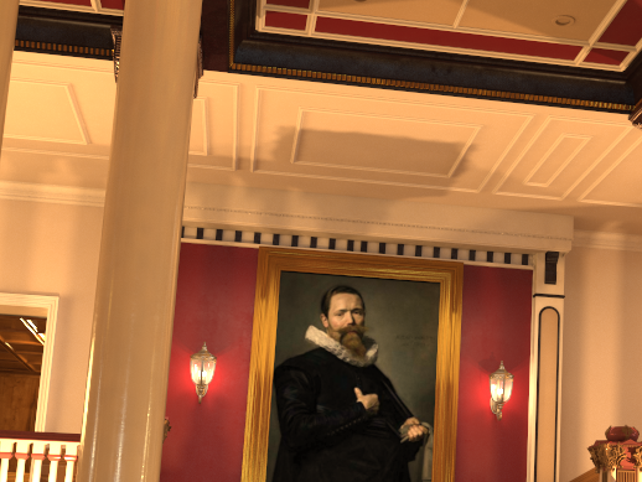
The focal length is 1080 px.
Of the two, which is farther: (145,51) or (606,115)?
(606,115)

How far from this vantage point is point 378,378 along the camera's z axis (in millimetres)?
12951

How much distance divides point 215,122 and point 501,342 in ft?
15.0

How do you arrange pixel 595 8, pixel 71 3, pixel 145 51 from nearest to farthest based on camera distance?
pixel 145 51 < pixel 595 8 < pixel 71 3

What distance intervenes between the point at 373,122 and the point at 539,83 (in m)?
2.16

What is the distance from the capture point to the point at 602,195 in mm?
12538

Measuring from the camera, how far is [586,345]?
13.5 metres

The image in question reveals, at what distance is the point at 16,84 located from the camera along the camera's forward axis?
1067 centimetres

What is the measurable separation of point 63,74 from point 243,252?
11.9ft

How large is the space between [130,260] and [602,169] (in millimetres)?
7987

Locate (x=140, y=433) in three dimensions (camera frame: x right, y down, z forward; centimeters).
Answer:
(-76, 83, 464)

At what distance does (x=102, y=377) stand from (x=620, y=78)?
19.7 ft

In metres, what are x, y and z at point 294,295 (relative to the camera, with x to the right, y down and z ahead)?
(-0.30, 0.67, 13.15)

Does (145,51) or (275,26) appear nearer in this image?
(145,51)

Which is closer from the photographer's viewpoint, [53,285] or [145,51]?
[145,51]

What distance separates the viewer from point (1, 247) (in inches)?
523

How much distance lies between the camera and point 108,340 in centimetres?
473

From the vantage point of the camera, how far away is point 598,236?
1393 centimetres

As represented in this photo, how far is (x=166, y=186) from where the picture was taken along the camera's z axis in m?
4.96

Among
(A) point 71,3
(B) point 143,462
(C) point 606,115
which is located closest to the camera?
(B) point 143,462

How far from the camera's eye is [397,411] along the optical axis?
12855 millimetres

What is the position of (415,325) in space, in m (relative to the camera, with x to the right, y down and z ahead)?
(1.19, 1.04, 13.17)

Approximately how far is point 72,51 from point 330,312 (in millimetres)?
5215
